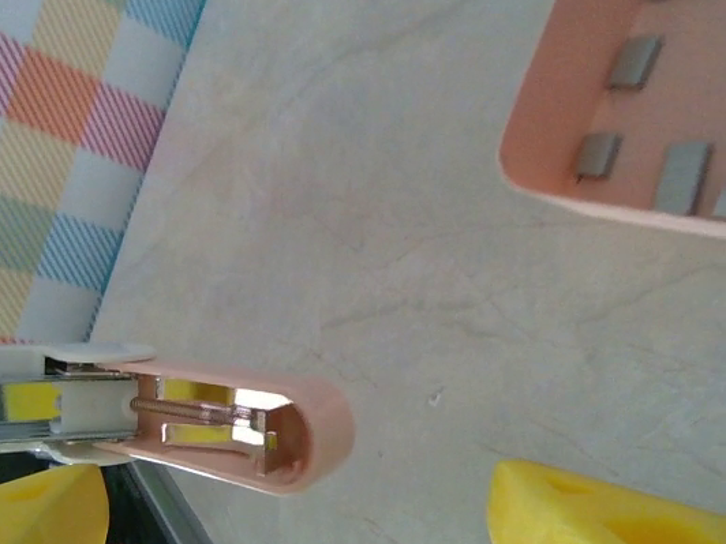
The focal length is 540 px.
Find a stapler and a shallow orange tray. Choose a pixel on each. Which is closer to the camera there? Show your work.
Stapler: pixel (81, 402), depth: about 13.0 cm
Shallow orange tray: pixel (602, 7), depth: about 20.9 cm
Depths: 13.0 < 20.9
Closer to the camera: stapler
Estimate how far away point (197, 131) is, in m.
0.571
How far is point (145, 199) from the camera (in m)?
0.643
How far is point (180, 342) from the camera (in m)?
0.478
